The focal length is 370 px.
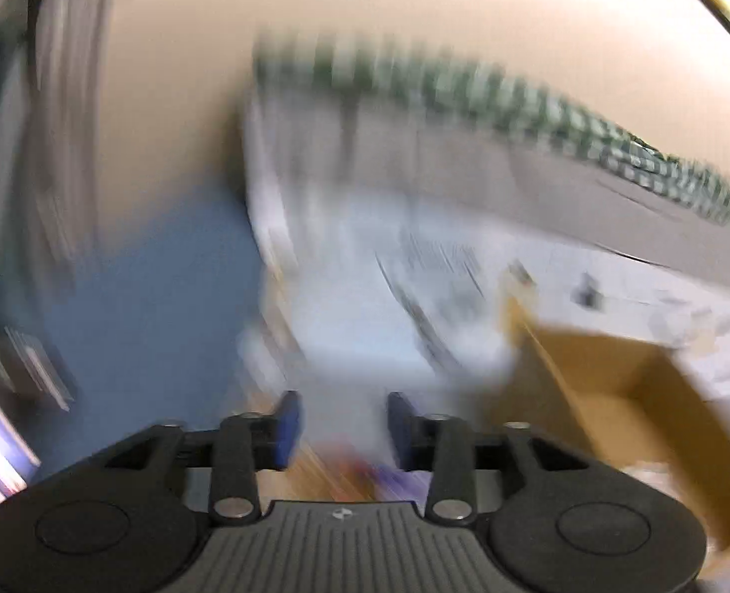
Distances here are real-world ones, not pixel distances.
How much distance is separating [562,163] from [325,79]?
454 millimetres

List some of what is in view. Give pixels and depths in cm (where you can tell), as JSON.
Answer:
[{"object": "beige wall", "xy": [180, 102], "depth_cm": 65.7}, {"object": "green-and-white patterned band", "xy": [529, 107]}]

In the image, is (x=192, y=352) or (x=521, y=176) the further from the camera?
(x=521, y=176)

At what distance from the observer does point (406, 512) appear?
59mm

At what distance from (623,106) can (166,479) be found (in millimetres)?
1132

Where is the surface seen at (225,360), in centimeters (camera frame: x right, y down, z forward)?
(-12.0, 5.4, 29.9)

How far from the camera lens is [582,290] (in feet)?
2.072

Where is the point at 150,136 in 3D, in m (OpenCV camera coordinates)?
(-0.476, -0.367, 0.676)

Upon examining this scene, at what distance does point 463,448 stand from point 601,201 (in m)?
0.744

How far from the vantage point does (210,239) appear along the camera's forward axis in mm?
414

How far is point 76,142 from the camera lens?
56.0 cm

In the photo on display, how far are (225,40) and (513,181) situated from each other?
65.6cm

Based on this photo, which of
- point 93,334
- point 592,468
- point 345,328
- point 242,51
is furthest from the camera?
point 242,51

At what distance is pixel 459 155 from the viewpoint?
0.583 m

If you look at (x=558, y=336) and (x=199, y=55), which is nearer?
(x=558, y=336)

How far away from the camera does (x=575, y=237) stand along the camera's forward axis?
0.625m

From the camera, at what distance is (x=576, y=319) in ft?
2.070

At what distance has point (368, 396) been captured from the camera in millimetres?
449
